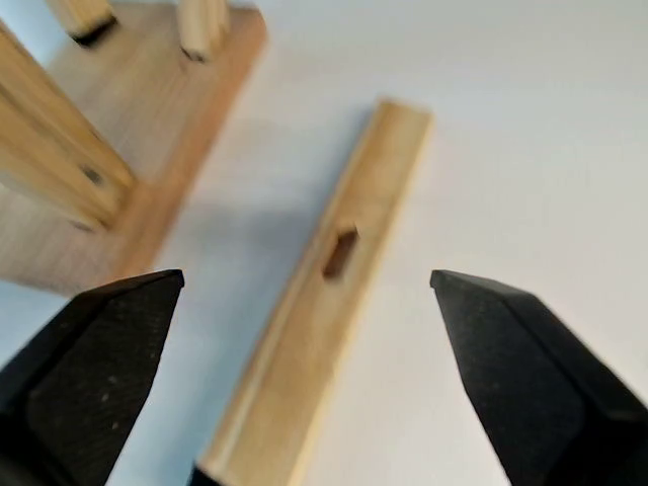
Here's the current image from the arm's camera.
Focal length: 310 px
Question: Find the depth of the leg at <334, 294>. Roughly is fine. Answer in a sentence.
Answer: The distance between the camera and the leg at <334, 294> comes out to 15 cm.

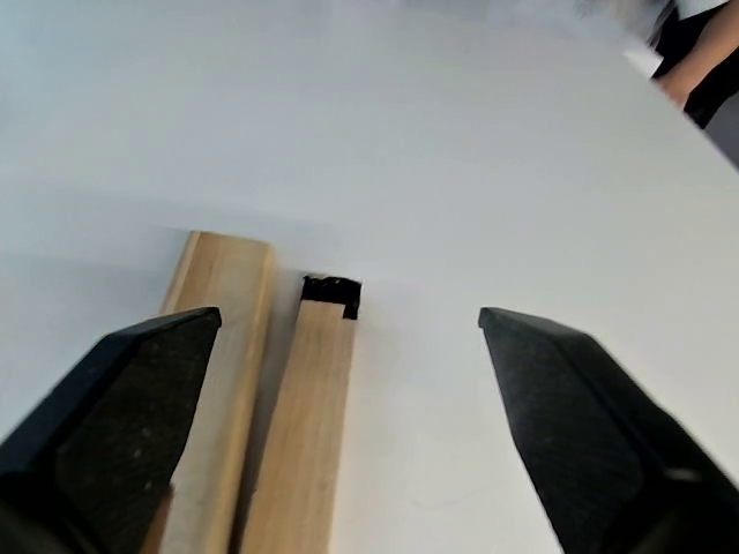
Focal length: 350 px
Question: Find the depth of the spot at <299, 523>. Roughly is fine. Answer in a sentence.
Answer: The distance between the camera and the spot at <299, 523> comes out to 10 cm.

